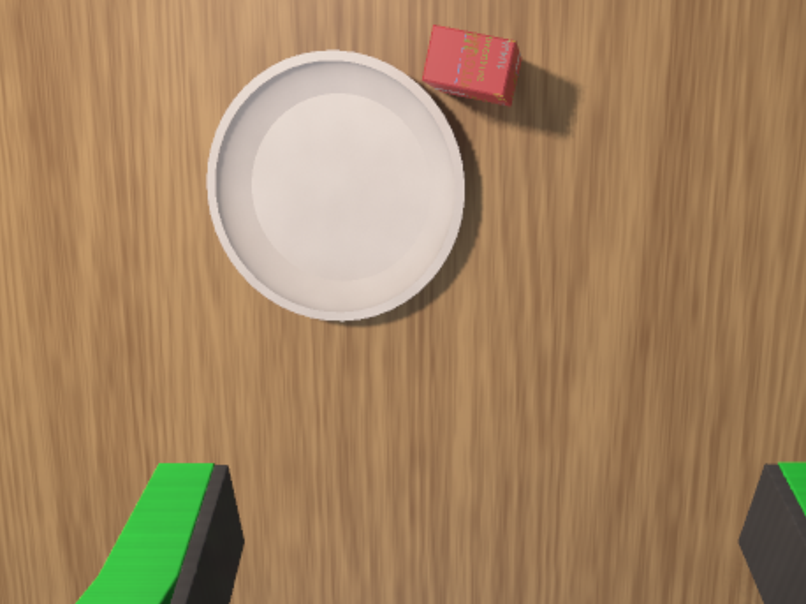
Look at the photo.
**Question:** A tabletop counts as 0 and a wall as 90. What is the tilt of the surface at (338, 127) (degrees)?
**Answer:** Roughly 0 degrees

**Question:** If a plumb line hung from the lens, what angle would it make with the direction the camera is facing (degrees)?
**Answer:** Roughly 15 degrees

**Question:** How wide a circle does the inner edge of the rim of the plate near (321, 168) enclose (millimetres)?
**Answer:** Roughly 124 mm

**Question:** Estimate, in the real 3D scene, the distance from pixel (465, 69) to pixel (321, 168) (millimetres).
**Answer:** Roughly 106 mm

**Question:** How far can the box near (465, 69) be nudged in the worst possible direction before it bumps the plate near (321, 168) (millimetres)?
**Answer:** Roughly 5 mm

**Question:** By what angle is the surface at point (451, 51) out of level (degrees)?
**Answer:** Roughly 0 degrees

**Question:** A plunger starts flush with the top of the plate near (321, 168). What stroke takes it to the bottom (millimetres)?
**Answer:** Roughly 13 mm

